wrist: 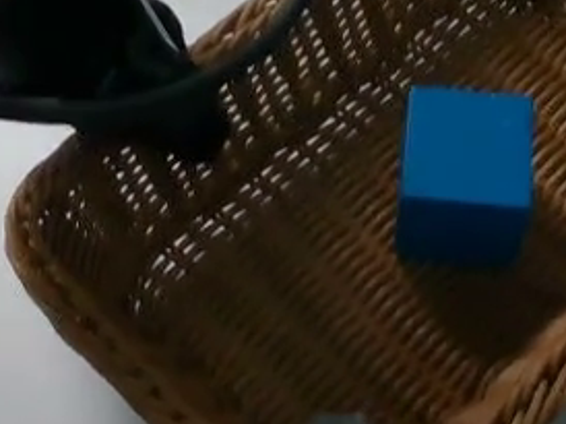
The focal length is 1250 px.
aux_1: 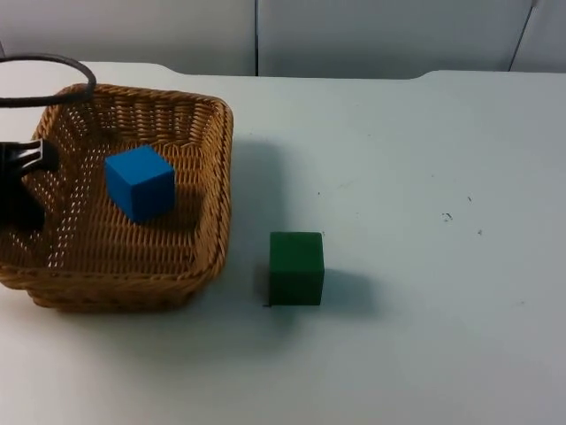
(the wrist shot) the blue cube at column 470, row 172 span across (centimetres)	5.0
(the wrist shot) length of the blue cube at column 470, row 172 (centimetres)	7.3
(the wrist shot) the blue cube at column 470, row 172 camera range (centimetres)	48.2
